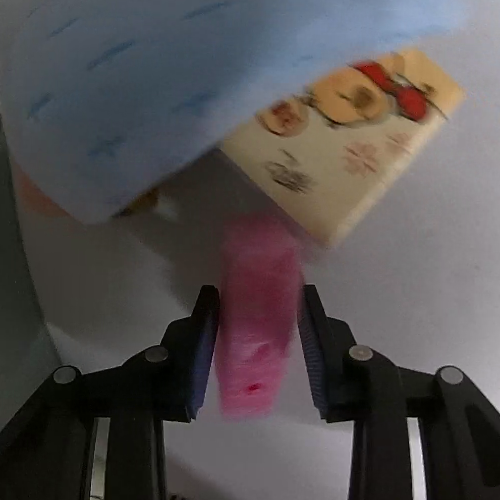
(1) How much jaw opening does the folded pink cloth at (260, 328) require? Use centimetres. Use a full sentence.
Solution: The folded pink cloth at (260, 328) has a width of 2.8 cm.
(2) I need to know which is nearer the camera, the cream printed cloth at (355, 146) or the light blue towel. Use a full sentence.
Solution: The cream printed cloth at (355, 146) and the light blue towel differ in depth, and the closer of them is the light blue towel.
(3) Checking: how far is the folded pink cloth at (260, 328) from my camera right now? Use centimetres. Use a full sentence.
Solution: The folded pink cloth at (260, 328) sits 10.7 cm from the camera.
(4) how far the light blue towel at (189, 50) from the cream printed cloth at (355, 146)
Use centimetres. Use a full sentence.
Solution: A straight line from the light blue towel to the cream printed cloth at (355, 146) would be 6.0 cm long.
